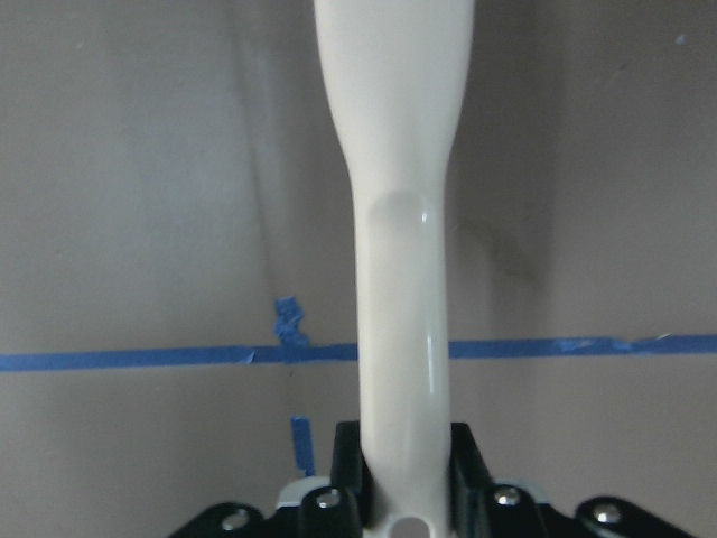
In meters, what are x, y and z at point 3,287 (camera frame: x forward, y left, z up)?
(0.258, 0.178, -0.008)

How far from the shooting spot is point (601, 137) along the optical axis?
0.218m

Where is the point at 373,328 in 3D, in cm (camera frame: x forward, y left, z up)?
(12.9, -0.3, -1.4)

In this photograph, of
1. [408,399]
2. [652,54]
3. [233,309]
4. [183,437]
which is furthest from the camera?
[183,437]

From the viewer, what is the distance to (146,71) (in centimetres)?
22.1

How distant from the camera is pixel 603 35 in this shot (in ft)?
0.674

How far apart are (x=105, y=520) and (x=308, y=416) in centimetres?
14.2

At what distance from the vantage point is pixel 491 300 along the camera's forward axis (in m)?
0.244

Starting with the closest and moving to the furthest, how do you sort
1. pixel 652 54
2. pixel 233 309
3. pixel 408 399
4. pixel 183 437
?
pixel 408 399 → pixel 652 54 → pixel 233 309 → pixel 183 437

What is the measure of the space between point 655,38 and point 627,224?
75 mm

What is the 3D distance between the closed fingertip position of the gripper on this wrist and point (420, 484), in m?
0.032

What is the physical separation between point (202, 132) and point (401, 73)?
0.135m

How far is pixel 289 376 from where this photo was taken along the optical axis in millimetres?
263

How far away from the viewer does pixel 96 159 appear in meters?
0.235

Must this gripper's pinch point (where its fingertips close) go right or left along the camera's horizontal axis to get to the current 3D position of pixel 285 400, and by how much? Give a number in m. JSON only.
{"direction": "left", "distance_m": 0.052}

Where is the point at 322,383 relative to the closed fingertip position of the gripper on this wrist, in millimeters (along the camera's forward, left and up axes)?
(103, 32, 0)

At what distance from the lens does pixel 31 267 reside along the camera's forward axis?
0.254m

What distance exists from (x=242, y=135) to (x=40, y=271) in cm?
12.4

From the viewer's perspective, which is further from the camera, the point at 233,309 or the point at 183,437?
the point at 183,437

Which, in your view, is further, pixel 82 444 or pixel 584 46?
pixel 82 444

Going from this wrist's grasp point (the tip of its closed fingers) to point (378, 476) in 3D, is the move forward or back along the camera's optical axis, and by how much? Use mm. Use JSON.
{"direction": "back", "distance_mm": 30}

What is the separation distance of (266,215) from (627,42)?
16.6 cm

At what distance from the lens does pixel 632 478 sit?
0.268 metres

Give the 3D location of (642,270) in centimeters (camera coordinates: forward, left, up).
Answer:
(23.4, -12.7, 0.0)

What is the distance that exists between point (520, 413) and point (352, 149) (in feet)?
0.610

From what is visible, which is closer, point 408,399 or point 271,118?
point 408,399

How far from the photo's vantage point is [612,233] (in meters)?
0.230
